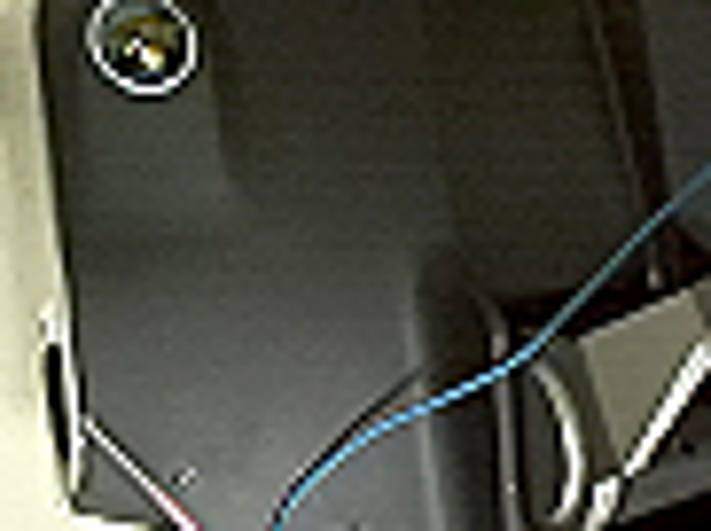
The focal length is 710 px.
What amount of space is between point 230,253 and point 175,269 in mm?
30

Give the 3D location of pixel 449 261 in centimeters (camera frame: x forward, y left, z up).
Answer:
(44.0, -5.9, 0.3)

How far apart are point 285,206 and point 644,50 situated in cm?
31.3

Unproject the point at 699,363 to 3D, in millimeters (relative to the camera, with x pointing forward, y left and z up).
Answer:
(364, -186, -53)

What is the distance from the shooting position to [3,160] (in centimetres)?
64.8

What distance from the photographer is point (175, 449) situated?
0.40 m

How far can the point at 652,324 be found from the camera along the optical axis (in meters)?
0.38

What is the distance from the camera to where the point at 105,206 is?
0.40 meters

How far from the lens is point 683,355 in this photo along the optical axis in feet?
1.21

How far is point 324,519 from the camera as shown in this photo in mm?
412

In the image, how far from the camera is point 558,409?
378 millimetres

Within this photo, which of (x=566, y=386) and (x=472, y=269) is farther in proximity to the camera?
(x=472, y=269)

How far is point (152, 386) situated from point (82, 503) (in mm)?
127

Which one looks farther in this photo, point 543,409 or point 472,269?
point 472,269

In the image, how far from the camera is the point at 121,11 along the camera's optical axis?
1.278 ft

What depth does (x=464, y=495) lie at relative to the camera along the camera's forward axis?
16.79 inches

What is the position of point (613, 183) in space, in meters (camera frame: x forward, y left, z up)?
(0.539, -0.204, 0.065)

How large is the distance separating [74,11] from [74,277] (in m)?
0.14

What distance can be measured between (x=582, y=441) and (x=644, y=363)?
56mm

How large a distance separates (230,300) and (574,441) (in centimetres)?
20.5
